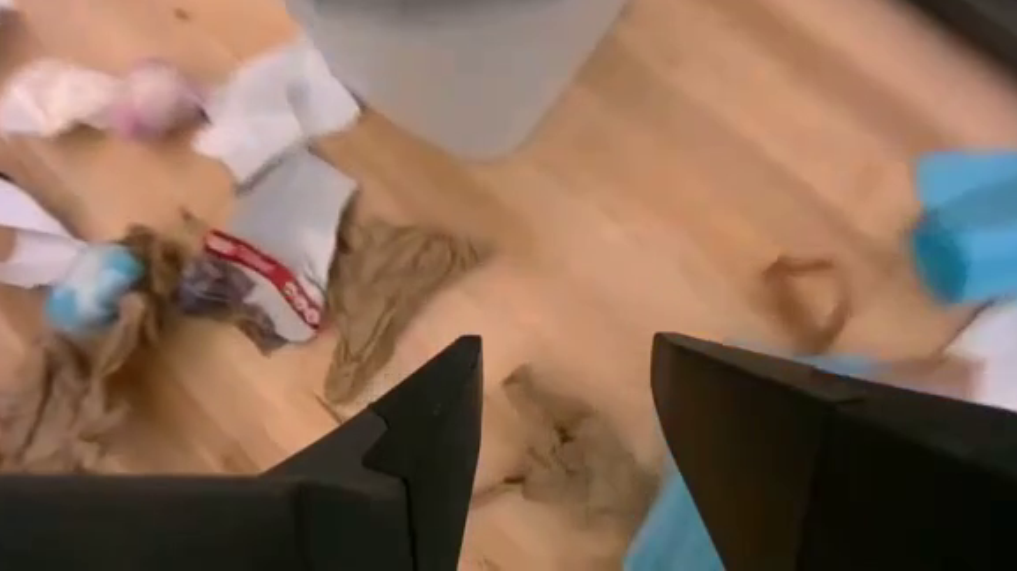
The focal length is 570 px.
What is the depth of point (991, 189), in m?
0.335
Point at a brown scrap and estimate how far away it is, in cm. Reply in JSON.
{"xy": [815, 333], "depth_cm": 32.8}
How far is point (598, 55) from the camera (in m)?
0.367
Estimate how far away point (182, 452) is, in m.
0.325
